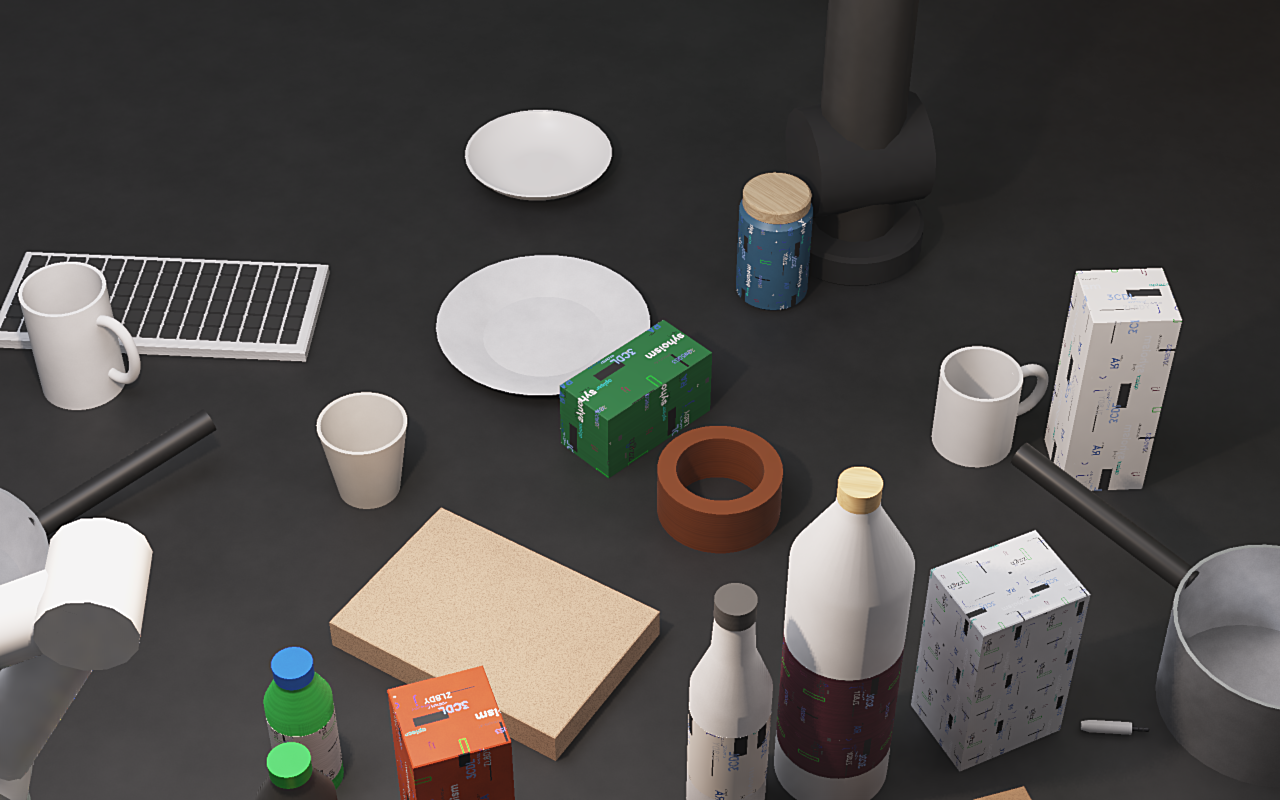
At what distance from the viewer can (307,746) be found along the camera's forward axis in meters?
1.56

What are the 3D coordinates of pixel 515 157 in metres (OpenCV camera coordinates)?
(-0.131, -0.254, 2.204)

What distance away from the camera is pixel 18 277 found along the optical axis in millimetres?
2041

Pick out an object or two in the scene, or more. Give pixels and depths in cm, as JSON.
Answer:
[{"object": "plate", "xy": [538, 321], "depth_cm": 201.2}, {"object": "box", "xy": [635, 398], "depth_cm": 183.3}]

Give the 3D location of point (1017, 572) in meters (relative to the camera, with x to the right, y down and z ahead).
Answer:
(0.281, 0.128, 1.565)

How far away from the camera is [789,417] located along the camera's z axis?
192.1 centimetres

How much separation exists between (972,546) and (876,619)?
0.37m

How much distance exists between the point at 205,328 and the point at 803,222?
1.876ft

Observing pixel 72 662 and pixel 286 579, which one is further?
pixel 286 579

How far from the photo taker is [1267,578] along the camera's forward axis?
5.570 feet

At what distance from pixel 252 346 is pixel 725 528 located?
50.2 centimetres

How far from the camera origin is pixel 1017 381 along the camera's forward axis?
1856 mm

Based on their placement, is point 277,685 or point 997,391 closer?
point 277,685

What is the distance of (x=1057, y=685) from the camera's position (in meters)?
1.61

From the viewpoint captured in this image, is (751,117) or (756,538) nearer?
(756,538)

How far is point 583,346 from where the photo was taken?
198.6 centimetres

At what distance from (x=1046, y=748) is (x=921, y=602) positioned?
0.568ft

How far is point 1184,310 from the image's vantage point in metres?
2.03
